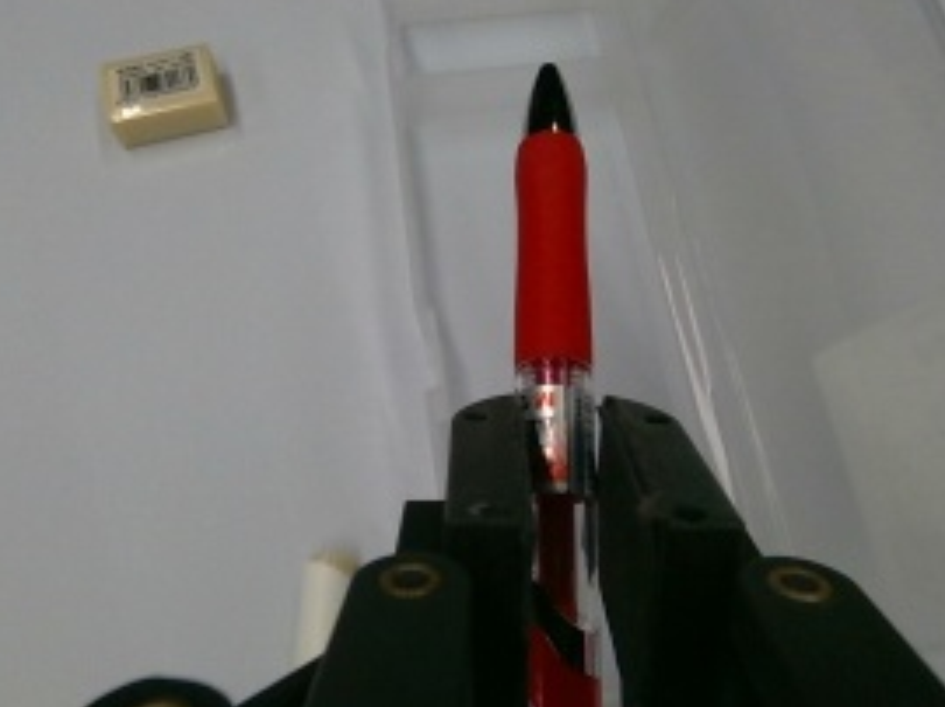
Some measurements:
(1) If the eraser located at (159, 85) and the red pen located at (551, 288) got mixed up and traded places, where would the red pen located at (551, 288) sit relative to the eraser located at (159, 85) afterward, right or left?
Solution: Left.
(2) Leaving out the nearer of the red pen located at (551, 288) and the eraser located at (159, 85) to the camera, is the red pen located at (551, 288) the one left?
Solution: No.
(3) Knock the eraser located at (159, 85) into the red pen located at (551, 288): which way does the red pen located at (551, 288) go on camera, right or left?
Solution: Right.
